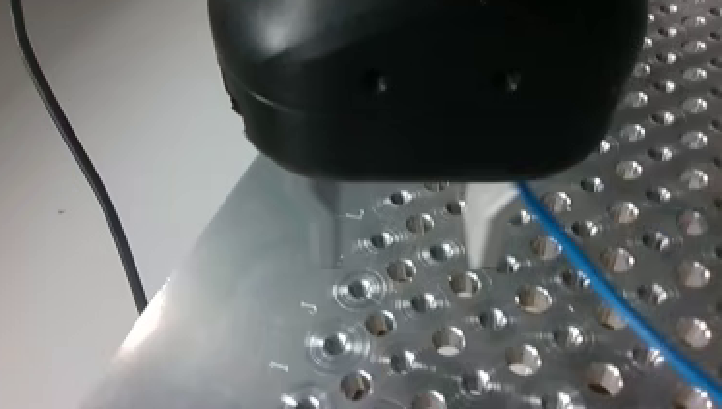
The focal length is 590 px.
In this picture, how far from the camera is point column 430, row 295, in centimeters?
I'd estimate 17 cm.
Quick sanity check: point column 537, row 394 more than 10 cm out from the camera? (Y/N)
Y.
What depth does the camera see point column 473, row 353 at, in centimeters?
Its depth is about 16 cm.
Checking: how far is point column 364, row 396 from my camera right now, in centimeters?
The depth is 16 cm.
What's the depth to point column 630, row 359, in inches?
Roughly 6 in from the viewpoint.
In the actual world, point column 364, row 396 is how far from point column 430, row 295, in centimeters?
It's about 4 cm.
